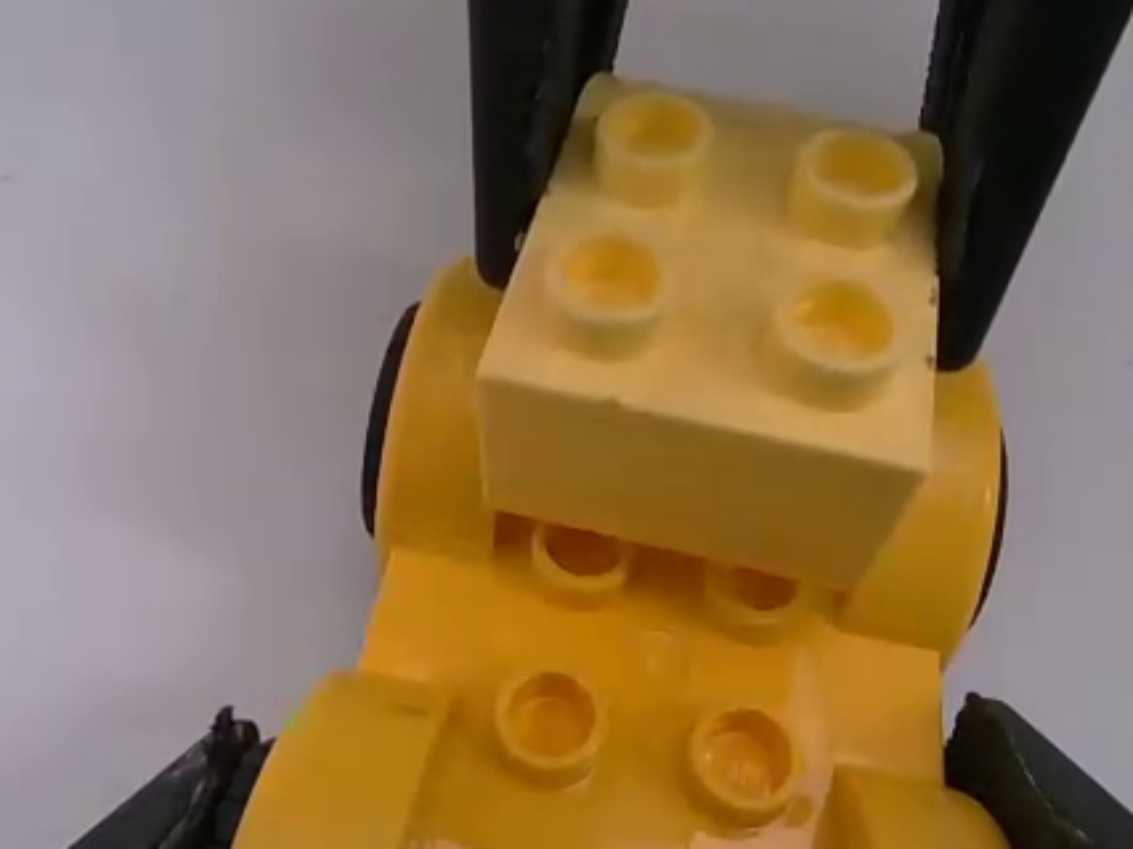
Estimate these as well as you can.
Is the light yellow block's width bigger than 2 inches?
no
What's the z-distance of the light yellow block from the camera?
3 inches
